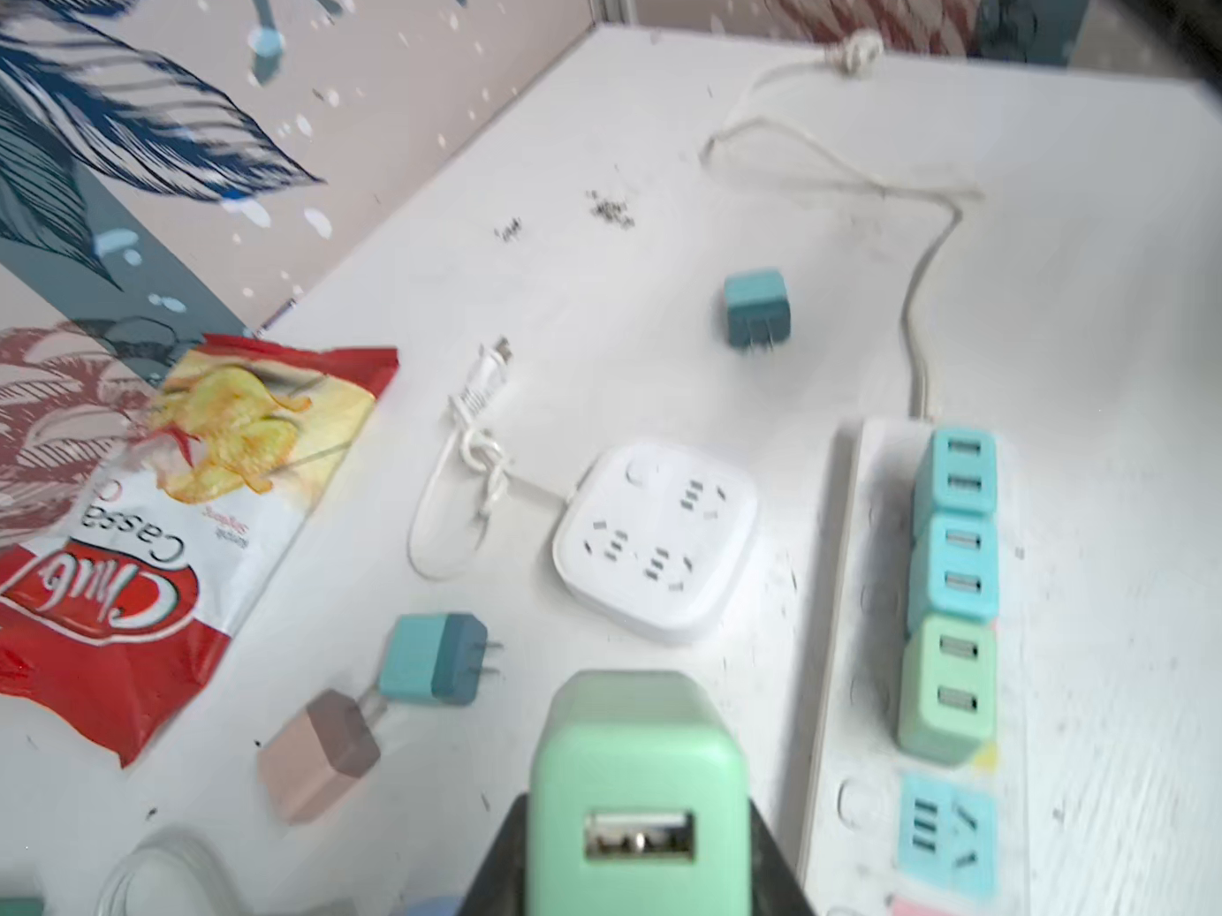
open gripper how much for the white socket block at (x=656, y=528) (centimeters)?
Side to side, the width of the white socket block at (x=656, y=528) is about 10.0 centimeters.

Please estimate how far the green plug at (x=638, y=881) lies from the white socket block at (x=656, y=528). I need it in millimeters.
A straight line from the green plug at (x=638, y=881) to the white socket block at (x=656, y=528) would be 254 millimeters long.

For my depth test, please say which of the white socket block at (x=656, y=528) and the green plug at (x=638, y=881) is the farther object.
In this photo, of the white socket block at (x=656, y=528) and the green plug at (x=638, y=881), the more distant one is the white socket block.

